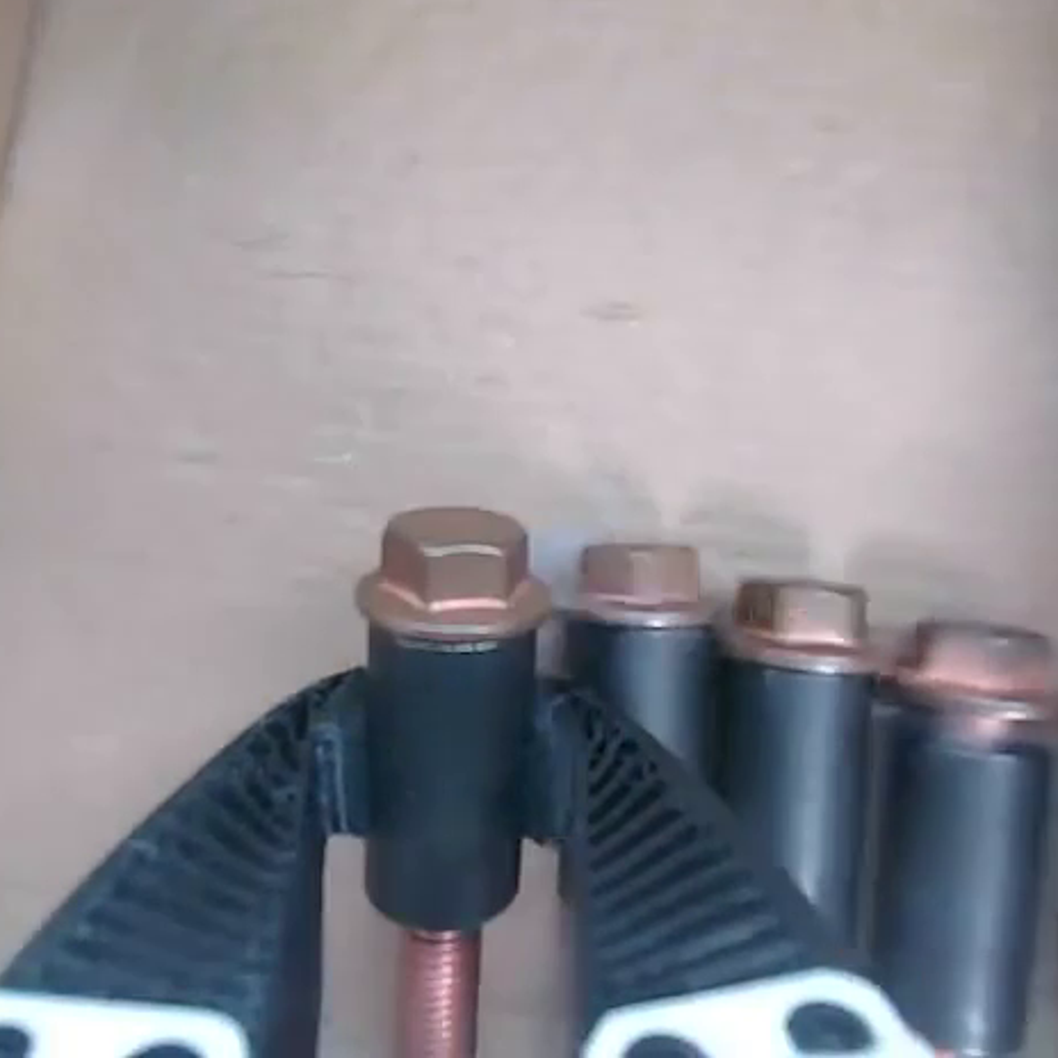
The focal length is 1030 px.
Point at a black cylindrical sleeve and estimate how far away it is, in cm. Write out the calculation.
Location: (443, 696)
Edge pixels: (367, 777), (522, 784)
Size in the image = √((522 − 367)² + (784 − 777)²) = 155 px
Physical size ≈ 1.7 cm
Depth = focal length × physical size ÷ size in the image = 1030 × 1.7 ÷ 155 = 11.3 cm
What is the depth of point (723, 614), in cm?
14.7
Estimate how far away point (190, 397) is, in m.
0.160
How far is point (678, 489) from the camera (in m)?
0.150
